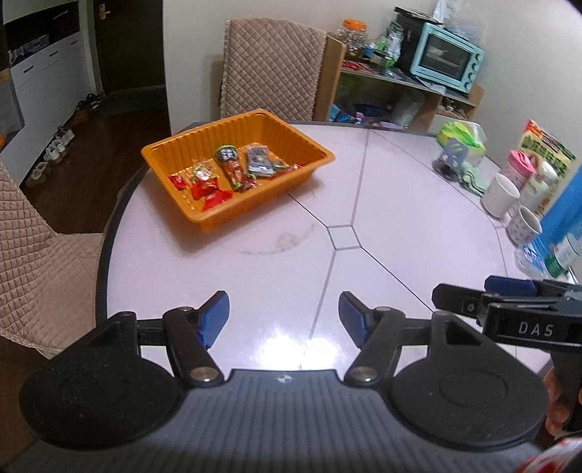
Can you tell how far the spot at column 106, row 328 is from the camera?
Approximately 7.4 cm.

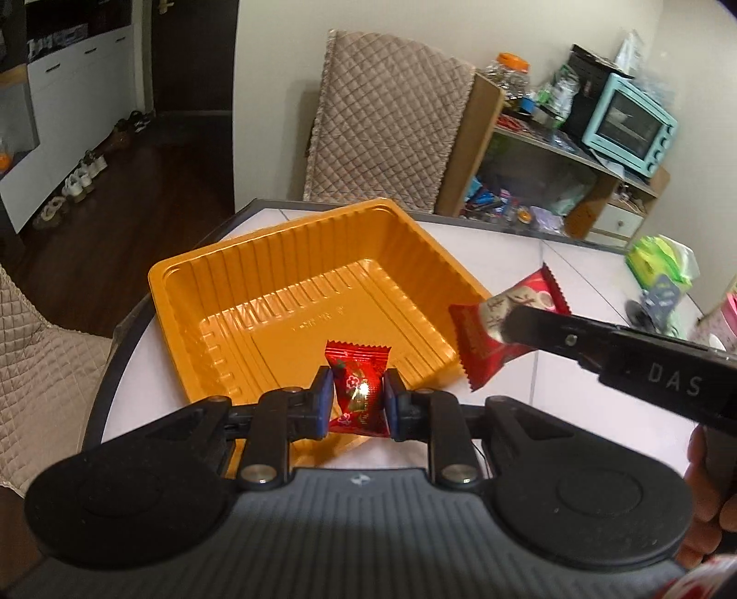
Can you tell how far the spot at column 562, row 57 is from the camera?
Approximately 91.6 cm.

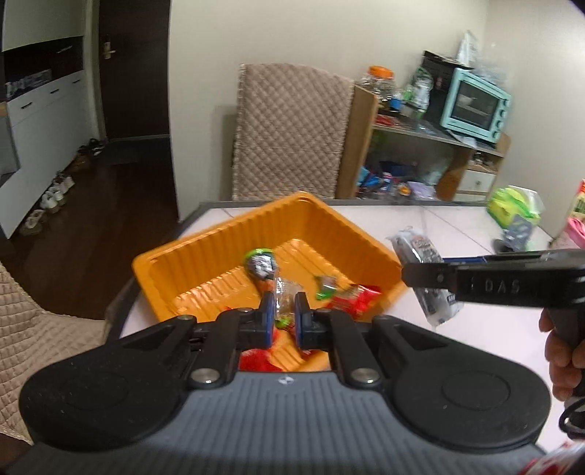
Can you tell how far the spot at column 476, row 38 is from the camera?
Approximately 89.6 cm.

